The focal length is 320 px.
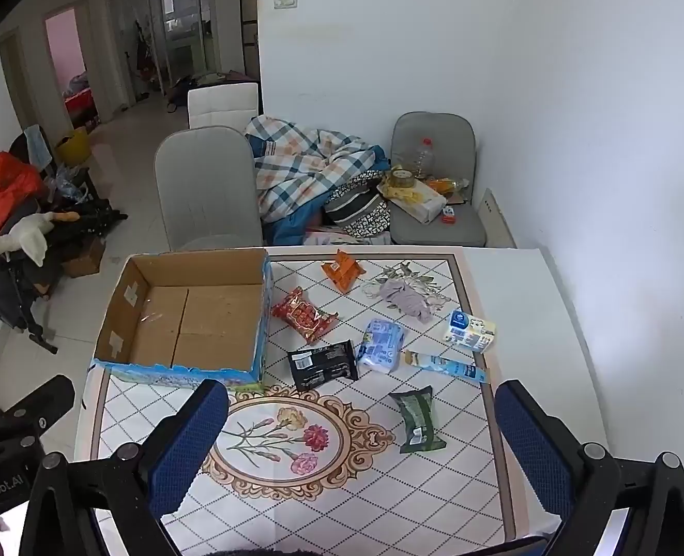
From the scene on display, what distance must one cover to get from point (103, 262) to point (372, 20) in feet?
6.623

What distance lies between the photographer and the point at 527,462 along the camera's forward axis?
0.260 feet

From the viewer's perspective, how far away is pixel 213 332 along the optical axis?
608 mm

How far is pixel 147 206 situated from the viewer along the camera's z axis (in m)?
1.974

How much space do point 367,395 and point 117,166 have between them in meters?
3.210

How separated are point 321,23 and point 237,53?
300.4 centimetres

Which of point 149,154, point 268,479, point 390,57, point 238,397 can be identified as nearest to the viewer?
point 268,479

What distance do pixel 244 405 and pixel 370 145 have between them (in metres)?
1.185

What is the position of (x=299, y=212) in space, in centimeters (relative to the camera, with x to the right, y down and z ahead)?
(-16.2, -24.5, 117.7)

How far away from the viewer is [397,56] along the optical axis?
103.0cm

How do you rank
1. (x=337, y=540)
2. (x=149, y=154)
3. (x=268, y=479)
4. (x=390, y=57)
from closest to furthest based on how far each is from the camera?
1. (x=337, y=540)
2. (x=268, y=479)
3. (x=390, y=57)
4. (x=149, y=154)

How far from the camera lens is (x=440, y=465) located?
1.510 ft

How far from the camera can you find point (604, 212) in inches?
21.88

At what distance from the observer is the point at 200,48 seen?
9.965ft

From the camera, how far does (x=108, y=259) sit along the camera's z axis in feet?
5.482

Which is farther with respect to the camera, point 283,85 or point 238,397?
point 283,85

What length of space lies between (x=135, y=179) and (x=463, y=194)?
8.328ft

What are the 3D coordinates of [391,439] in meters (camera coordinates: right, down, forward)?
(0.083, 0.278, 0.495)

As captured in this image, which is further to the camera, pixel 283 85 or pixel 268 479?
pixel 283 85

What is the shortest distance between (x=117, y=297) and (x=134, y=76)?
5070 millimetres

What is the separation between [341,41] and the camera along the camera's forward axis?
99.2cm

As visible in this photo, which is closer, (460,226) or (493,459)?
(493,459)

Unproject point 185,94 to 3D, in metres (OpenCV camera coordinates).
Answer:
(-1.930, -2.235, 3.078)
